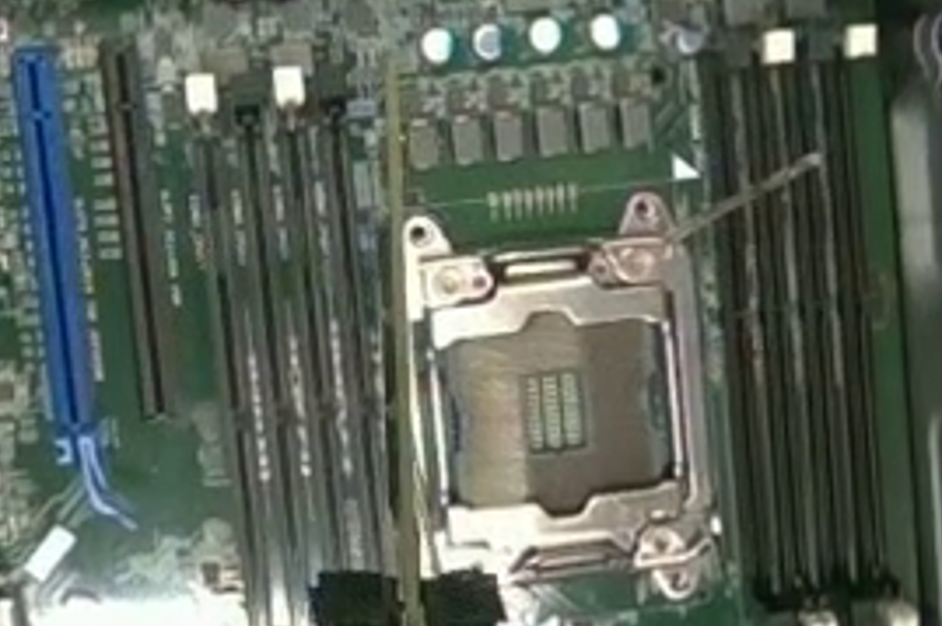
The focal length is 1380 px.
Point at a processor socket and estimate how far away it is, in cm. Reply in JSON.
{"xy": [558, 358], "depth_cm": 34.0}
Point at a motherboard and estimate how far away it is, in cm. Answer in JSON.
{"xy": [302, 201], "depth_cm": 33.5}
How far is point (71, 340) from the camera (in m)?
0.328
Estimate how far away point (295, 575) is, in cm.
33.8
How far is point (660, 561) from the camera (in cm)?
34.3
